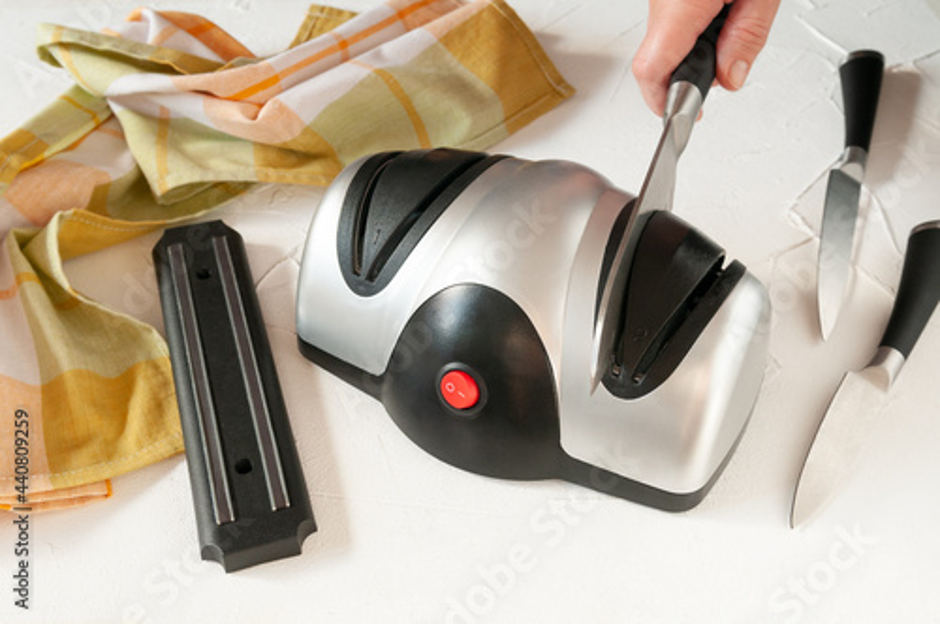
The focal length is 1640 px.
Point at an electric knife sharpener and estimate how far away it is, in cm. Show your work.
Pixel: (531, 322)
Edge pixels: (309, 235), (752, 405)
Span in the image = √((752 − 309)² + (405 − 235)²) = 474 px
True span ≈ 21.7 cm
Distance = focal length × true span / span in the image = 1640 × 21.7 / 474 = 75.1 cm
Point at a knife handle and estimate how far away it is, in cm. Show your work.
Pixel: (861, 94)
Edge pixels: (858, 145), (863, 51)
Span in the image = √((863 − 858)² + (145 − 51)²) = 94 px
True span ≈ 5.3 cm
Distance = focal length × true span / span in the image = 1640 × 5.3 / 94 = 92.5 cm
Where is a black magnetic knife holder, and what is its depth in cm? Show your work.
Pixel: (230, 401)
Edge pixels: (196, 224), (260, 562)
Span in the image = √((260 − 196)² + (562 − 224)²) = 344 px
True span ≈ 16.7 cm
Distance = focal length × true span / span in the image = 1640 × 16.7 / 344 = 79.6 cm
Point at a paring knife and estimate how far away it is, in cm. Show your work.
Pixel: (658, 181)
Edge pixels: (591, 388), (726, 4)
Span in the image = √((726 − 591)² + (388 − 4)²) = 407 px
True span ≈ 18.6 cm
Distance = focal length × true span / span in the image = 1640 × 18.6 / 407 = 74.9 cm
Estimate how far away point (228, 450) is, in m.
0.78
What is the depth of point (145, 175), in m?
0.91
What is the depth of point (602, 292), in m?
0.73
